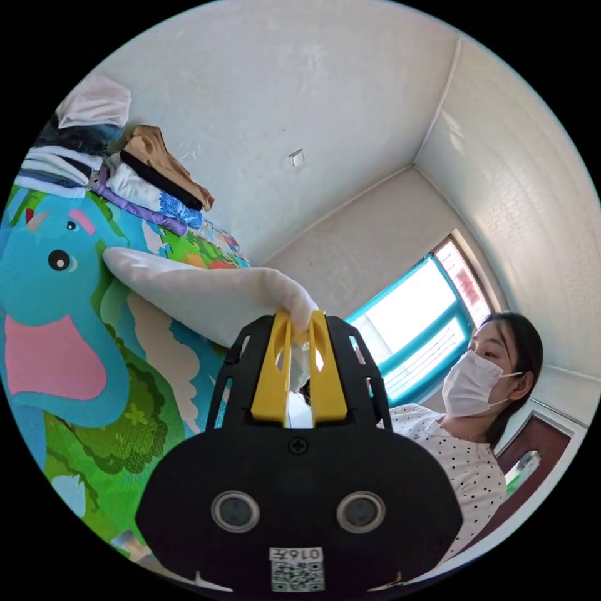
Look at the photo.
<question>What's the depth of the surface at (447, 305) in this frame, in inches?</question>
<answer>Close to 82.5 inches.</answer>
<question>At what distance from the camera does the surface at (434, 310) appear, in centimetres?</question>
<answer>Maybe 214.3 centimetres.</answer>
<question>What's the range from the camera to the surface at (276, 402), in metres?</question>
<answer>The camera is 0.065 metres from the surface at (276, 402).</answer>
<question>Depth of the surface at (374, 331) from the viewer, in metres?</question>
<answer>Approximately 2.315 metres.</answer>
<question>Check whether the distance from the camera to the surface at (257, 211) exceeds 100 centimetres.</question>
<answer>Yes.</answer>
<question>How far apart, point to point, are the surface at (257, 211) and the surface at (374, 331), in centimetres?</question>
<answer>Around 204.4 centimetres.</answer>
